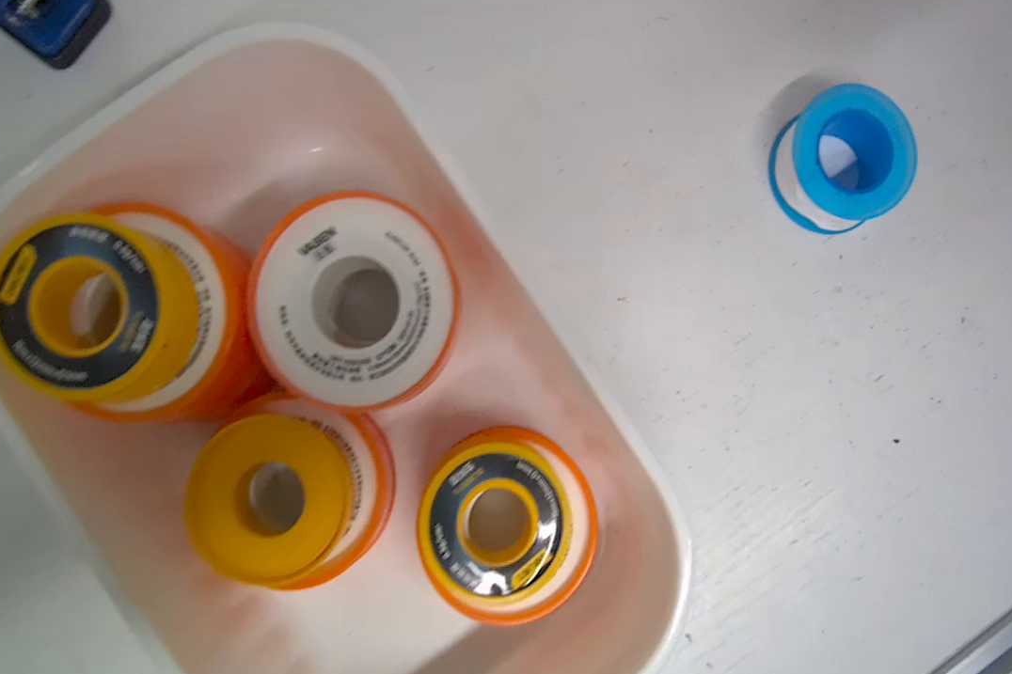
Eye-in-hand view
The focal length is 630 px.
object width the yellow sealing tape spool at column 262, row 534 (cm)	5.6
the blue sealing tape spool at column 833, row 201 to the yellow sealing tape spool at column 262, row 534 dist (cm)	25.4
